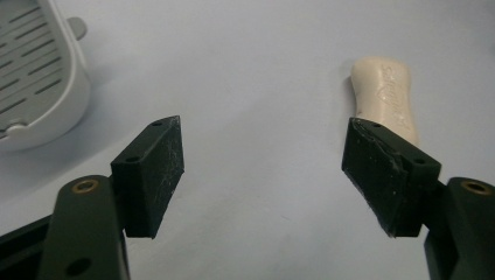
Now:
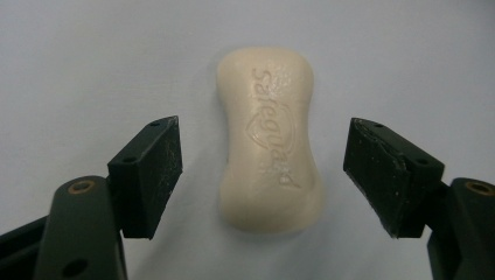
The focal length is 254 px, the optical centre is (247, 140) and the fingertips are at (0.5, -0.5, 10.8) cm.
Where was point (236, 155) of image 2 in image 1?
[368, 108]
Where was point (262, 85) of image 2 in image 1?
[386, 73]
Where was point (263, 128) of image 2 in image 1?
[387, 94]
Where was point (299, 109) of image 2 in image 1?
[406, 89]
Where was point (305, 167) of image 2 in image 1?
[411, 120]
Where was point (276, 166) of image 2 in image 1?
[395, 115]
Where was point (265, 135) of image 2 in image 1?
[389, 98]
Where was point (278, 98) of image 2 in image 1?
[395, 81]
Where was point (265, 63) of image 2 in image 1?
[388, 63]
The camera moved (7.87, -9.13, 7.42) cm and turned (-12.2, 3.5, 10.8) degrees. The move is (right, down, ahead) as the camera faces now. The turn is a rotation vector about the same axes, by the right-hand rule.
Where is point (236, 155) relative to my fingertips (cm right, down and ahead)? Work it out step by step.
Match in image 1: (368, 108)
Lens distortion: small
Without the rotation = (368, 108) rotated by (12.2, -3.5, -10.8) degrees = (343, 31)
Shift in y = 31 - 155 = -124 px
Pixels from centre = 31 - 140 = -109 px
Depth = (focal length * move down - pixels from centre * move ahead) / shift = (254 * (-9.13) - (-109) * 7.42) / (-124) = (-2319.02 - (-808.78)) / (-124) = -1510.24 / (-124) = 12.2 cm
Right of the camera = (x - centre x) * depth / focal length = (236 - 247) * 12.2 / 254 = -0.5 cm
Down from the camera = (y - centre y) * depth / focal length = (155 - 140) * 12.2 / 254 = 0.7 cm
From the fingertips = (right, down, depth) - fingertips = (-0.5, 0.7, 12.2) - (0.5, -0.5, 10.8) = (-1.0, 1.2, 1.4) cm
If I closed now, would that point be between the fingertips? maybe
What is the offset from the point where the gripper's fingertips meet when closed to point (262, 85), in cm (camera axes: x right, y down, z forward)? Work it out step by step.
Match in image 1: (386, 73)
Lens distortion: small
Without the rotation = (386, 73) rotated by (12.2, -3.5, -10.8) degrees = (357, -12)
Shift in y = -12 - 85 = -97 px
Pixels from centre = -12 - 140 = -152 px
Depth = (focal length * move down - pixels from centre * move ahead) / shift = (254 * (-9.13) - (-152) * 7.42) / (-97) = (-2319.02 - (-1127.84)) / (-97) = -1191.18 / (-97) = 12.3 cm
Right of the camera = (x - centre x) * depth / focal length = (262 - 247) * 12.3 / 254 = 0.7 cm
Down from the camera = (y - centre y) * depth / focal length = (85 - 140) * 12.3 / 254 = -2.7 cm
From the fingertips = (right, down, depth) - fingertips = (0.7, -2.7, 12.3) - (0.5, -0.5, 10.8) = (0.2, -2.2, 1.5) cm
If I closed now, would that point be between the fingertips? no
